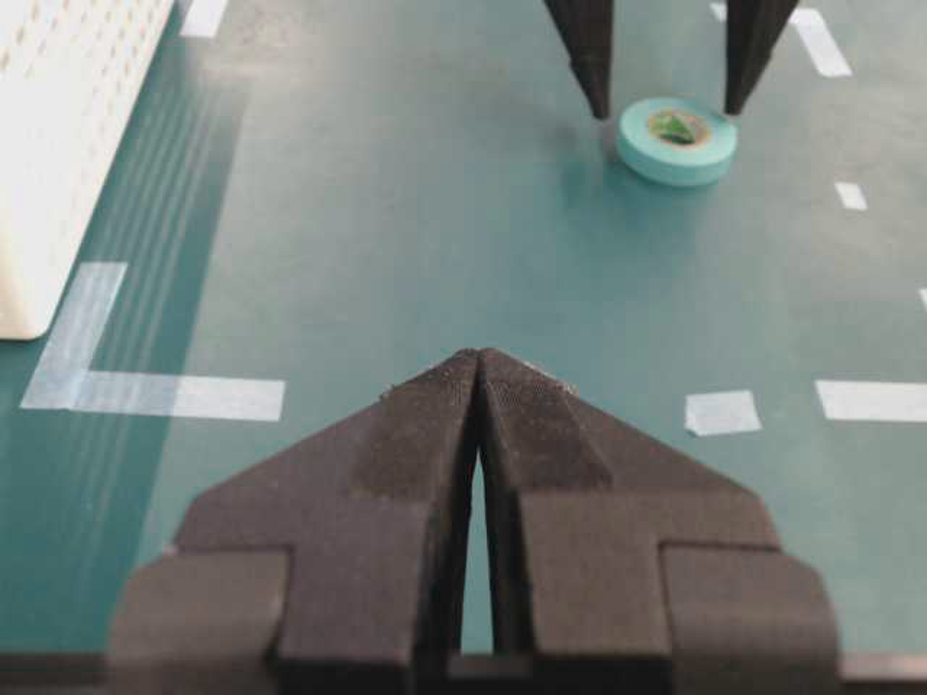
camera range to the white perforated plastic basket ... 346 millimetres.
